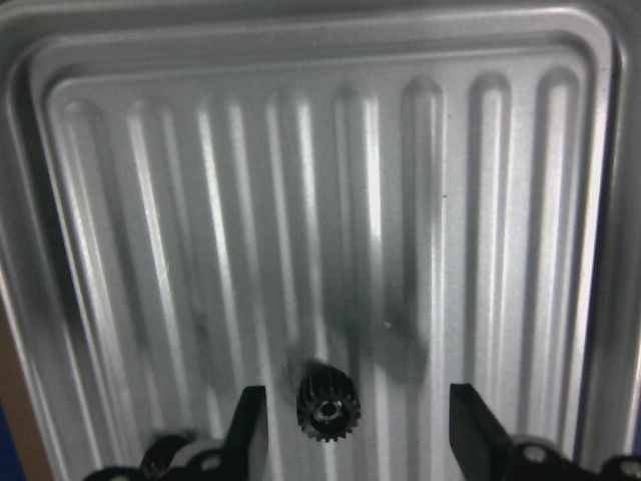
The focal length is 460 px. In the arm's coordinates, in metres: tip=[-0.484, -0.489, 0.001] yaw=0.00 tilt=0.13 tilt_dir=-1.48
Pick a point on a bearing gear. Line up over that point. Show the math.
Bearing gear: pixel (329, 407)
Going straight down, the gripper lands at: (357, 411)
Gap right in the image ≈ -0.010 m
Gap up in the image ≈ 0.003 m
Image right, in the arm's axes = (cos(yaw), sin(yaw)) = (cos(0.00), sin(0.00)) = (1.000, 0.000)
Image up, in the arm's axes = (-sin(yaw), cos(yaw)) = (0.000, 1.000)
Move = gap right × image right + gap up × image up = -0.010 × (1.000, 0.000) + 0.003 × (0.000, 1.000) = (-0.010, 0.003) m
Target = tip + move = (-0.484, -0.489) + (-0.010, 0.003) = (-0.494, -0.486) m
Length of the move = √((-0.010)² + 0.003²) = 0.010 m
Lined up before the move (within 0.02 m)? 0.010 < 0.02, so yes
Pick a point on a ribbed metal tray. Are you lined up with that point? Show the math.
Ribbed metal tray: pixel (591, 59)
Going straight down, the gripper lands at: (357, 411)
Gap right in the image ≈ 0.068 m
Gap up in the image ≈ 0.114 m
Image right, in the arm's axes = (cos(yaw), sin(yaw)) = (cos(0.00), sin(0.00)) = (1.000, 0.000)
Image up, in the arm's axes = (-sin(yaw), cos(yaw)) = (0.000, 1.000)
Move = gap right × image right + gap up × image up = 0.068 × (1.000, 0.000) + 0.114 × (0.000, 1.000) = (0.068, 0.114) m
Target = tip + move = (-0.484, -0.489) + (0.068, 0.114) = (-0.416, -0.375) m
Length of the move = √(0.068² + 0.114²) = 0.133 m
Lined up (within 0.02 m)? 0.133 ≥ 0.02, so no
